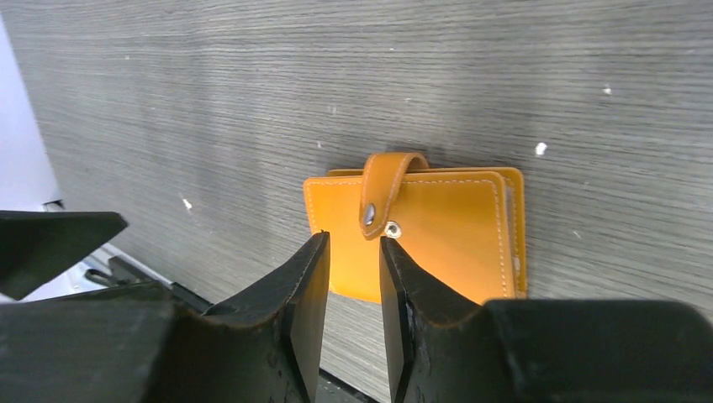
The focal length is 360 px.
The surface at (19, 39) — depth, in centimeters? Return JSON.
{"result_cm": 40.3}
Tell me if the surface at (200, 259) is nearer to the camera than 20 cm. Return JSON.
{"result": false}
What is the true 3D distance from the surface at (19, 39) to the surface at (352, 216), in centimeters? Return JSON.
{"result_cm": 47.6}
